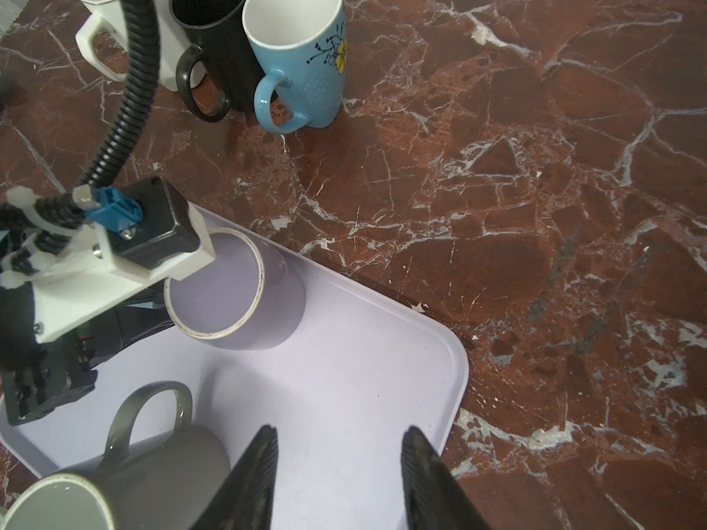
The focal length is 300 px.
Shifting the gripper to the camera's left: is that moving closer to the handle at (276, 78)?
yes

Would a rule saying the gripper must be to the right of the handle, in the camera's view, be satisfied?
yes

